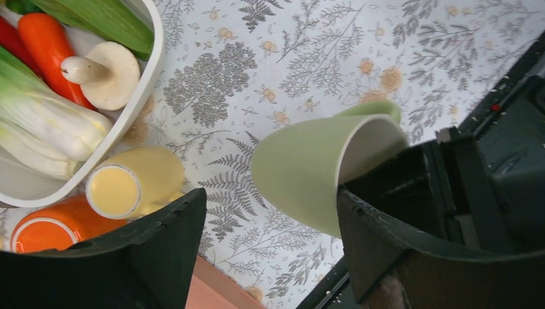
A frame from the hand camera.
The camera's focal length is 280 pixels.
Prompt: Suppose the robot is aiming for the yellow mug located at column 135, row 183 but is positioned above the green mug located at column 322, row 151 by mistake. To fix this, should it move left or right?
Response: left

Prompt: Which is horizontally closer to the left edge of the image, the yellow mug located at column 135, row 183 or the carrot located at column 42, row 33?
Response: the carrot

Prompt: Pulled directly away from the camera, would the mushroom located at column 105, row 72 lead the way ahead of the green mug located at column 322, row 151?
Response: yes

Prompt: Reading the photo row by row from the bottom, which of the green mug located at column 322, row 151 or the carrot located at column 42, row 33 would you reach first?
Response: the green mug

